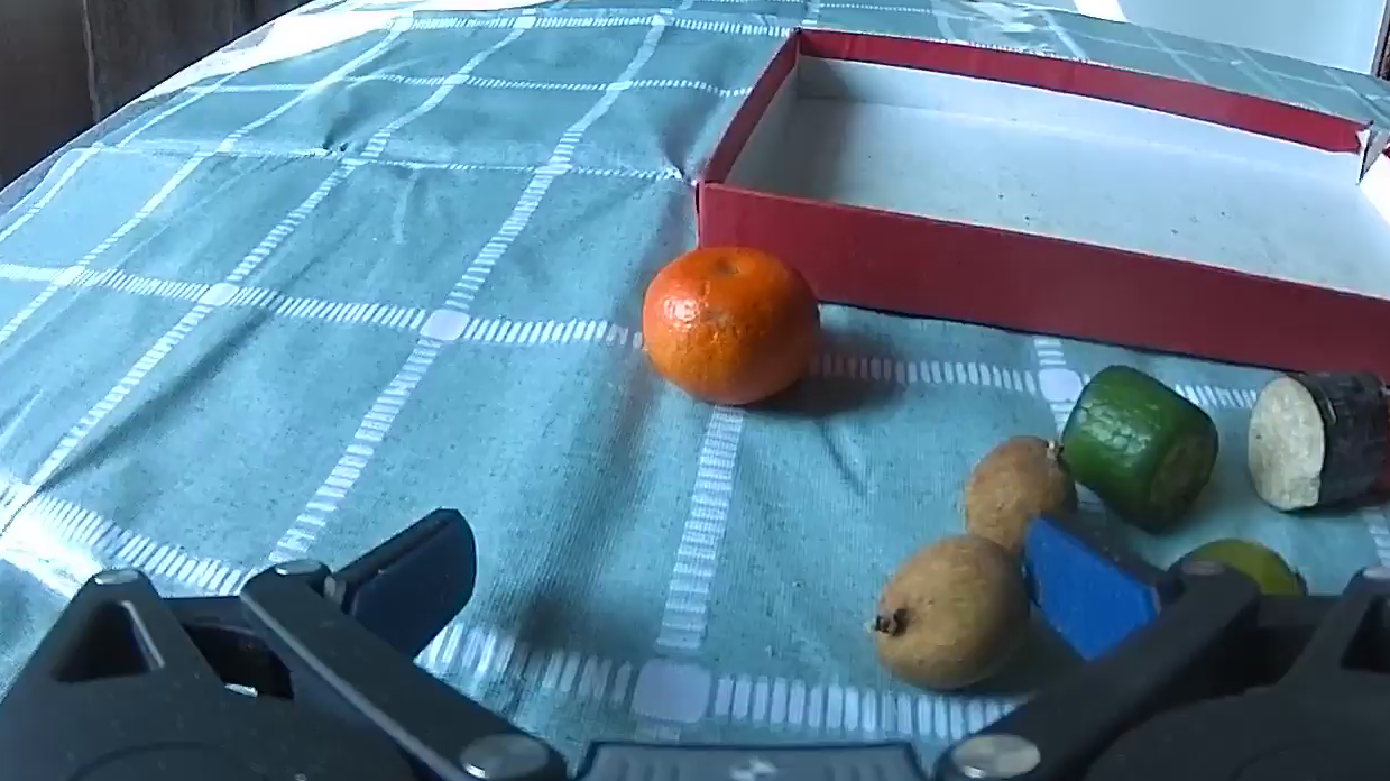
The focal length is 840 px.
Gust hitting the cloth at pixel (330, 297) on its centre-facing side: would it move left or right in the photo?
Left

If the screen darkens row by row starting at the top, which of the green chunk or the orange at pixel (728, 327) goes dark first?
The orange

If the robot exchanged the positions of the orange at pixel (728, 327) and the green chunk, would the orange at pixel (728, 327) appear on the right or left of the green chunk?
Right

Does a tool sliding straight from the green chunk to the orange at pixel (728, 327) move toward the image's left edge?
Yes

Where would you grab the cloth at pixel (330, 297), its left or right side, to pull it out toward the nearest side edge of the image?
Left

